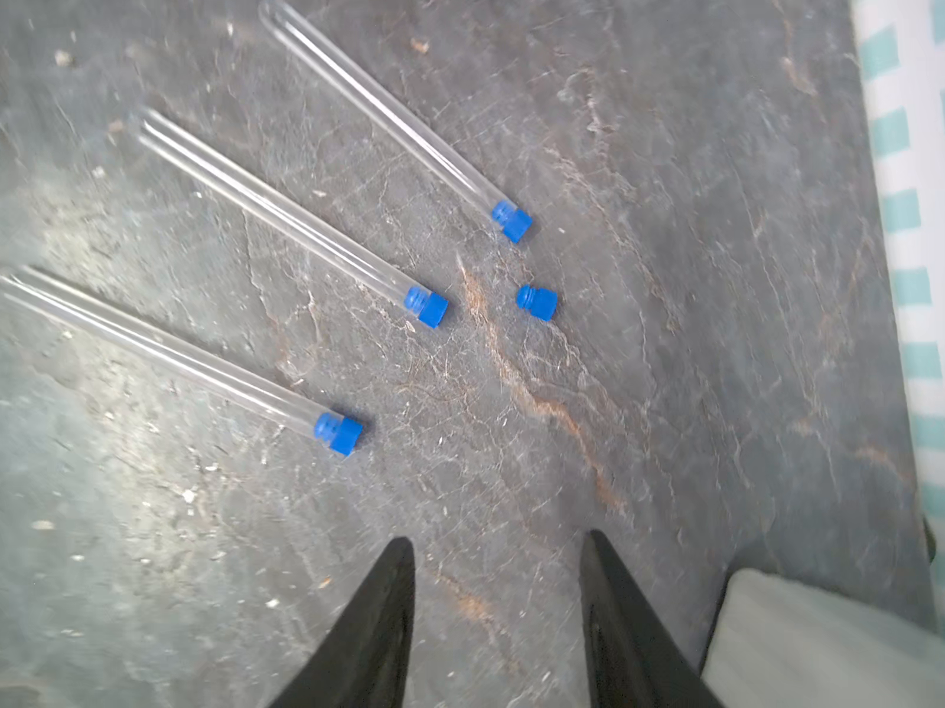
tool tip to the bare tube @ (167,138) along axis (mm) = 141
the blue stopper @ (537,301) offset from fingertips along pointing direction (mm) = 149
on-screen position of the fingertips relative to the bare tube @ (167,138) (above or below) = below
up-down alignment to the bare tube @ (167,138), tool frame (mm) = 85 up
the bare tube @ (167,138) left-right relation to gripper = left
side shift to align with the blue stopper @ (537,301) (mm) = 24 to the right
